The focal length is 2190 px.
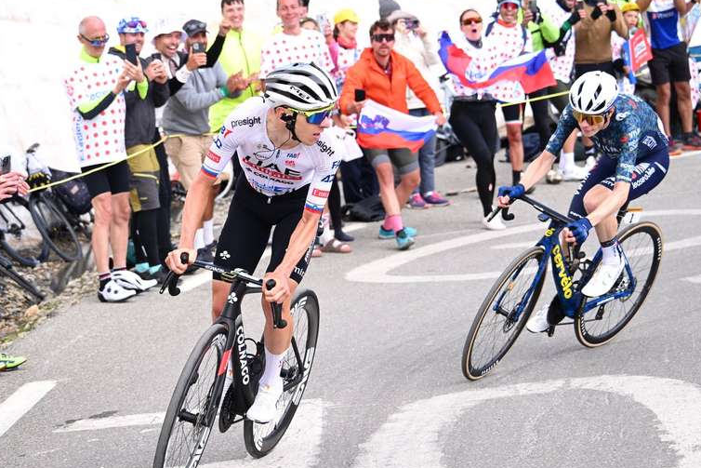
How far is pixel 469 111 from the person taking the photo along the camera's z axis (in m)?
24.0

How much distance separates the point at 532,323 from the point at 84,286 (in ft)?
23.7

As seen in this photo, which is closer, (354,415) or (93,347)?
(354,415)

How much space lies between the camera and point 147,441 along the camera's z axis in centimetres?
1223

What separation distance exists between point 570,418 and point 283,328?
1.74m

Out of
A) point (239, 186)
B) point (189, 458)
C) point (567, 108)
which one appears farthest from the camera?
point (567, 108)

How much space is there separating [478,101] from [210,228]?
12.1ft

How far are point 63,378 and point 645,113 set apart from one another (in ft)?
14.3

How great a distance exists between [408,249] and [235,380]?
432 inches

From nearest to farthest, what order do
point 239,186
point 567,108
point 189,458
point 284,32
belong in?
point 189,458 < point 239,186 < point 567,108 < point 284,32

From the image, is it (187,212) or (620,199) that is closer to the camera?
(187,212)

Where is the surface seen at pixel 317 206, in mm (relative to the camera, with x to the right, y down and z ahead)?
(-169, -143, 11227)

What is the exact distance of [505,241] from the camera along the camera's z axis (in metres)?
21.8

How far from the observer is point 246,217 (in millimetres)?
12047

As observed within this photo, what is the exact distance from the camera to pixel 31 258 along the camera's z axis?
2256 centimetres

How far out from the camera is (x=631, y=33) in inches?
1162

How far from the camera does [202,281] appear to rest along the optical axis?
20.0 meters

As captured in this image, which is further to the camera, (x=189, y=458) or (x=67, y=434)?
(x=67, y=434)

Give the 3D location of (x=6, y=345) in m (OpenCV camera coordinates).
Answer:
(-2.66, 0.87, 16.97)

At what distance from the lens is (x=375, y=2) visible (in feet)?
134

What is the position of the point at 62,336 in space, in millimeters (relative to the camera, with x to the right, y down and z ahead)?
(-2250, 800, 17109)

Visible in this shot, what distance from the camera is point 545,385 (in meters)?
13.1

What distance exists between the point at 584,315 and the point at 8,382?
3.93 m
